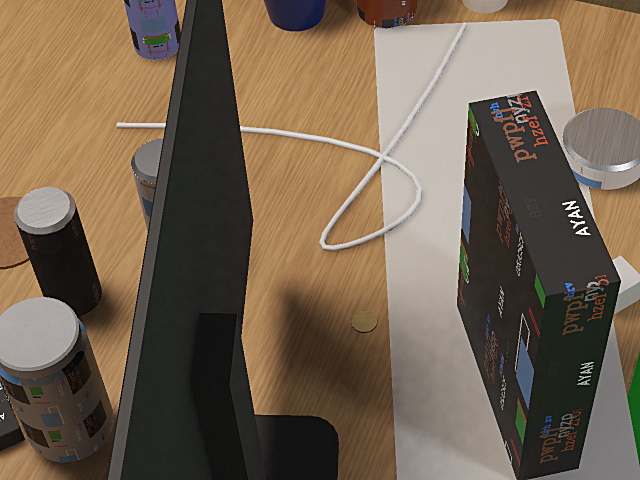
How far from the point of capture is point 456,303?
1183 millimetres

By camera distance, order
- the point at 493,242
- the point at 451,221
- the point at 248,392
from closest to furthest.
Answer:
1. the point at 248,392
2. the point at 493,242
3. the point at 451,221

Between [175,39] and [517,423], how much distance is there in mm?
603

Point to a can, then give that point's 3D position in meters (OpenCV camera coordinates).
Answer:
(58,248), at (-0.226, 0.007, 1.110)

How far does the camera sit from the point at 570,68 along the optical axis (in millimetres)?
1364

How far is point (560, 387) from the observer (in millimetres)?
960

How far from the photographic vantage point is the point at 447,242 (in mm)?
1228

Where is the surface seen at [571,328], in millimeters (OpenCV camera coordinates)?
(176, 62, 899)

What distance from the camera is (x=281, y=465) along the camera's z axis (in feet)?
3.538

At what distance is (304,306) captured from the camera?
1.190 metres

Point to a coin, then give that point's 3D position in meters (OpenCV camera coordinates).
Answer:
(364,321), at (0.041, 0.074, 1.174)

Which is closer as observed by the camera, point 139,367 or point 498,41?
point 139,367

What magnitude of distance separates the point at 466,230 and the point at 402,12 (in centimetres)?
40.4

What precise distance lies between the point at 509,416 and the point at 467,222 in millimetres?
162

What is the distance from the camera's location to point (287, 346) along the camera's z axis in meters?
1.164

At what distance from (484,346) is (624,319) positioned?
6.07 inches

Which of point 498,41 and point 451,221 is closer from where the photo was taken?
point 451,221

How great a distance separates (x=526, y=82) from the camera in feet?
4.441

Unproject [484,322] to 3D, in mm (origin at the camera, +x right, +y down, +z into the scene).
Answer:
(137, 69, 1074)
